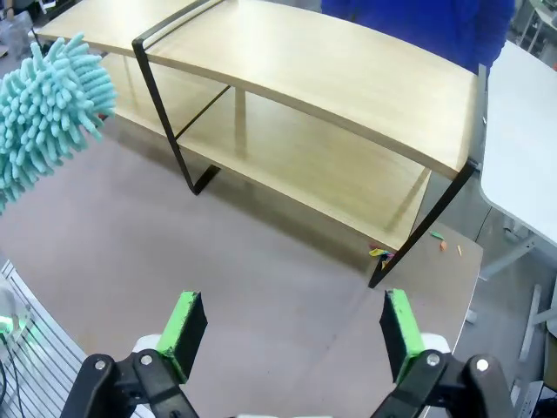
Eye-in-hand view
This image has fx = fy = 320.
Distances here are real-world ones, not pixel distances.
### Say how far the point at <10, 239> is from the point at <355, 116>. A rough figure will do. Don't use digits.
eighty-three centimetres

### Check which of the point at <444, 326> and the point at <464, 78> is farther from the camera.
the point at <444, 326>

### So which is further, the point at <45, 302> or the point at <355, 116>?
the point at <45, 302>

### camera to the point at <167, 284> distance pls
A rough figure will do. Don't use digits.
fifty-five centimetres

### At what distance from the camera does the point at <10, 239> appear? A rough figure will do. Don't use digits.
fifty-nine centimetres

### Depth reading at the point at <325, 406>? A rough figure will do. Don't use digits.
forty-four centimetres

